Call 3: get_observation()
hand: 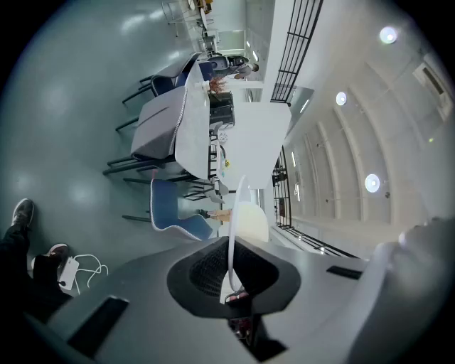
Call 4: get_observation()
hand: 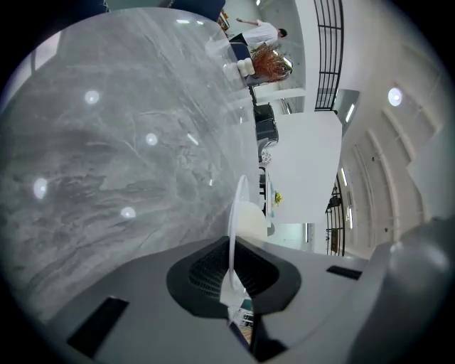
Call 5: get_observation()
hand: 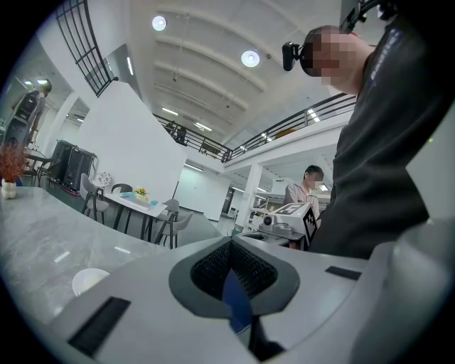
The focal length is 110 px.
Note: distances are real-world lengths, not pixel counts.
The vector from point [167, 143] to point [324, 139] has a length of 3.8 meters.
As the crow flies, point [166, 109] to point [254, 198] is 7.7 meters.
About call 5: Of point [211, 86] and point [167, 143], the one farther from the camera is point [211, 86].
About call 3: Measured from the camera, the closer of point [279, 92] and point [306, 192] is point [279, 92].
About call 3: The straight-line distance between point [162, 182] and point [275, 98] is 5.9 meters.
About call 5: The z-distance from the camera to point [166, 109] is 5.7 meters.
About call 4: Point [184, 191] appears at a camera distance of 0.1 meters.
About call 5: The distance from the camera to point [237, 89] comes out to 4.1 meters.
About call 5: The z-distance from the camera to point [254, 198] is 2.8 meters.
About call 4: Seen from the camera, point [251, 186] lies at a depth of 0.4 meters.
